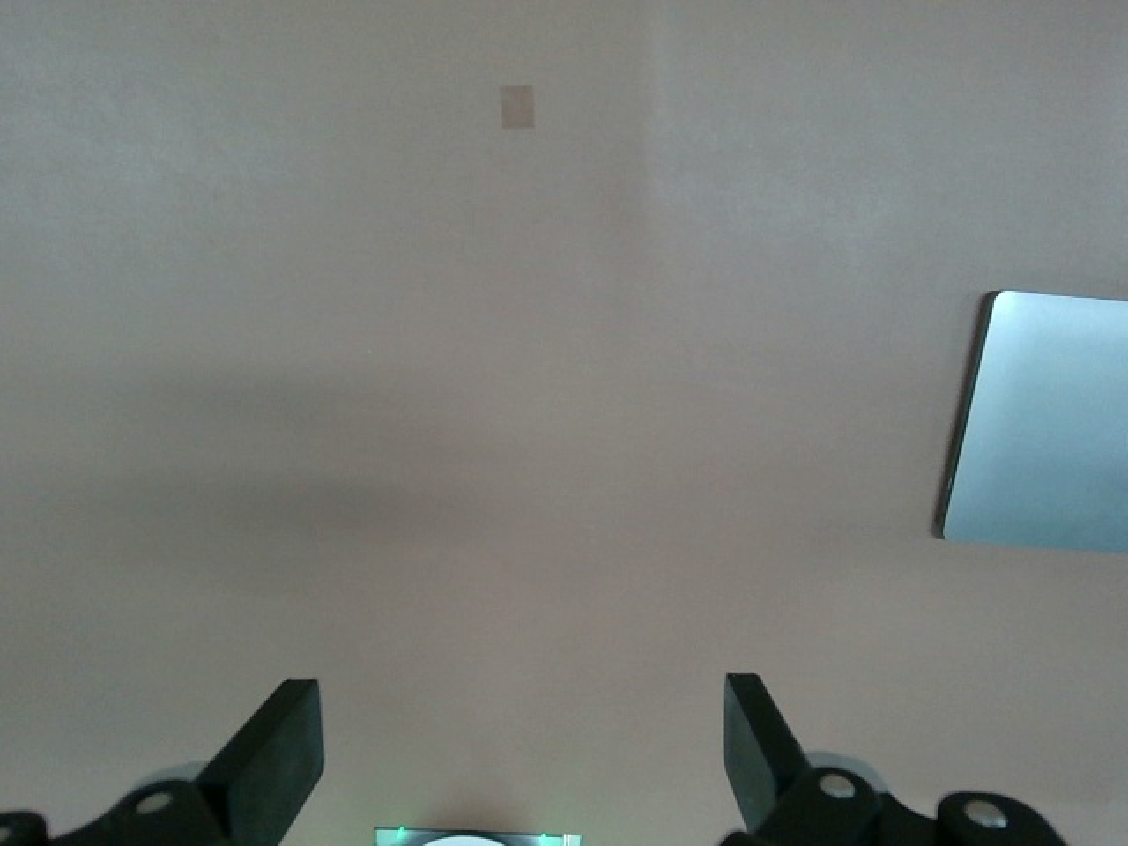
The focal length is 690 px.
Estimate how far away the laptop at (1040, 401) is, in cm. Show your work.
Physical size ≈ 21.2 cm
Edges: (1032, 544), (1047, 294)
Size in the image = √((1047 - 1032)² + (544 - 294)²) = 250 px
Distance = focal length × physical size / size in the image = 690 × 21.2 / 250 = 58.5 cm
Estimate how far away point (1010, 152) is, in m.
0.514
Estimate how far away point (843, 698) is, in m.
0.620
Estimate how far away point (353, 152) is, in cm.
50.4
